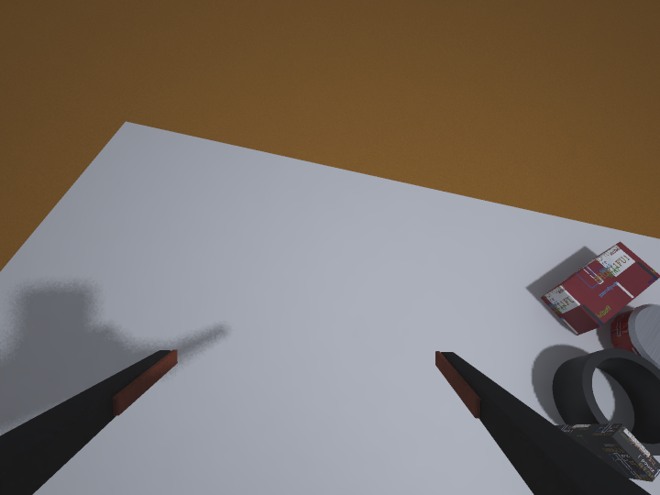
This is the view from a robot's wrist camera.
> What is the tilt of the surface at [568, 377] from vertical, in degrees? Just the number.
0
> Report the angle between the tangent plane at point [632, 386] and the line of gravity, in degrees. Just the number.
0
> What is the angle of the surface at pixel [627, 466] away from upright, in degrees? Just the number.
0
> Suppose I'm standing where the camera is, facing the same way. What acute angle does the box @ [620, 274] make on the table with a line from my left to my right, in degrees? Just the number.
32
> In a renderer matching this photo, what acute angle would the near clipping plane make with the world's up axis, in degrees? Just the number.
61
